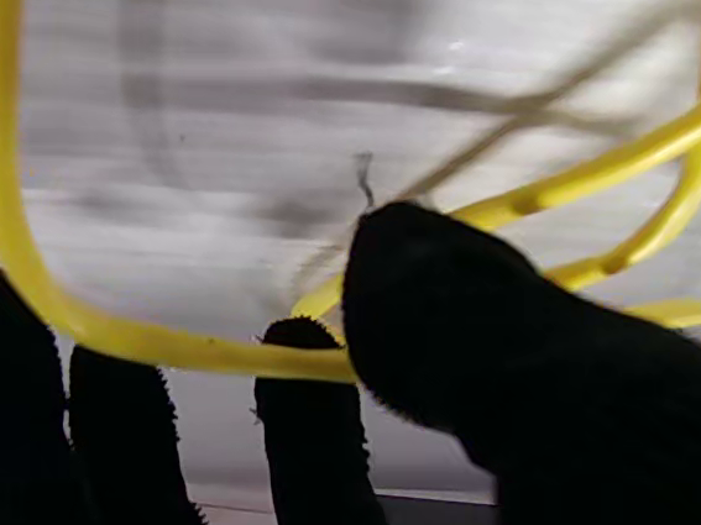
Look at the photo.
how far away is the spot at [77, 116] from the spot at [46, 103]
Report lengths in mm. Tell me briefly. Somewhere around 5 millimetres.
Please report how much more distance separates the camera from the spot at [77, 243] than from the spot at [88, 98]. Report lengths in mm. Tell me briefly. Close to 41 millimetres.
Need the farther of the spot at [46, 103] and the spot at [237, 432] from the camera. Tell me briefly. The spot at [237, 432].
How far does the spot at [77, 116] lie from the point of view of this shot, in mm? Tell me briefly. 101 millimetres or so.
